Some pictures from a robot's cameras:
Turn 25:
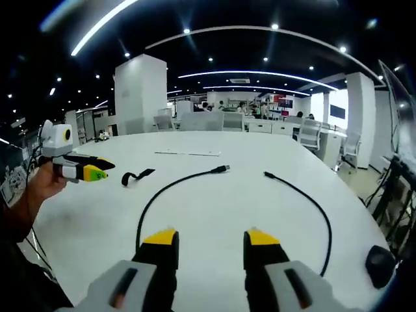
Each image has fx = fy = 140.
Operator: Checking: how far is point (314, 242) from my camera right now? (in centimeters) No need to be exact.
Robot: 14
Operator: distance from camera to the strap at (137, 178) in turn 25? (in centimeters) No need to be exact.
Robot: 35
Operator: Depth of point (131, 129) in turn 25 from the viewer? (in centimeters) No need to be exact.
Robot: 271
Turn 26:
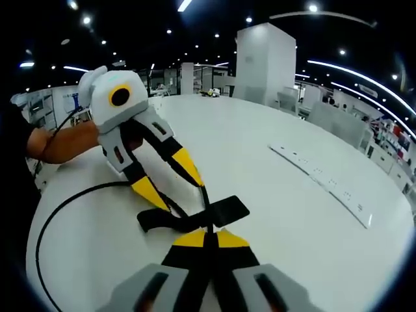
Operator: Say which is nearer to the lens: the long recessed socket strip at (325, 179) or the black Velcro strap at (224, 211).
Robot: black Velcro strap
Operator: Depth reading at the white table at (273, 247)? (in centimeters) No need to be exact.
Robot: 11
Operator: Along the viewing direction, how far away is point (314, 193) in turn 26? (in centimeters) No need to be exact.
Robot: 17
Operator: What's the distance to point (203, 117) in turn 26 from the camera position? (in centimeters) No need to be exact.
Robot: 51
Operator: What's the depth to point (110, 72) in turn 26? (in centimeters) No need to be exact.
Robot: 9
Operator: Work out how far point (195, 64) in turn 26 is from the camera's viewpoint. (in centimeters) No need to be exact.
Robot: 548
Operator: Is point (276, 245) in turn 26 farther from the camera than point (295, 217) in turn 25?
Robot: No.
